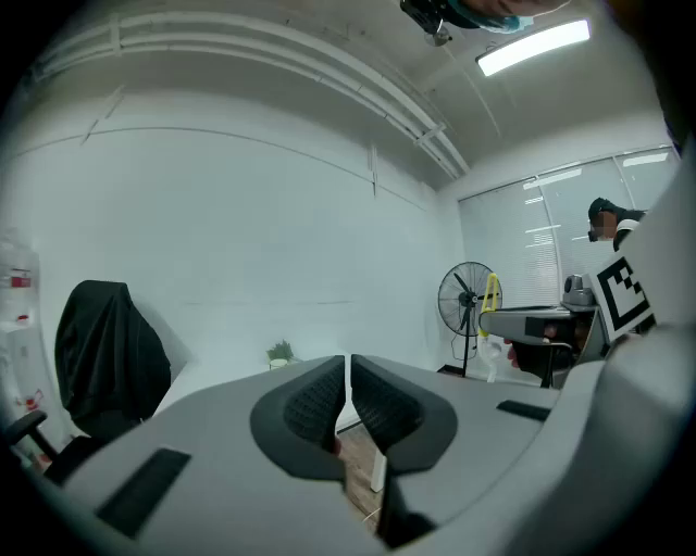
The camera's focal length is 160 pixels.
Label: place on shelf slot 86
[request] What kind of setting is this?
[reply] An indoor workspace with white walls
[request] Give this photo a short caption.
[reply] A gripper's view of a white-walled room with a fan, a plant and a chair draped in black.
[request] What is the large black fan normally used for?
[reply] Moving air to cool a room
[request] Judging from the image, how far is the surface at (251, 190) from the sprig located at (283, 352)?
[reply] 98 cm
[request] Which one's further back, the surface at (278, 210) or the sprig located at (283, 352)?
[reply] The surface at (278, 210)
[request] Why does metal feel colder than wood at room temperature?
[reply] Metal conducts heat away from your skin faster than wood does.
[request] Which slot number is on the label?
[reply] The label says slot 86.
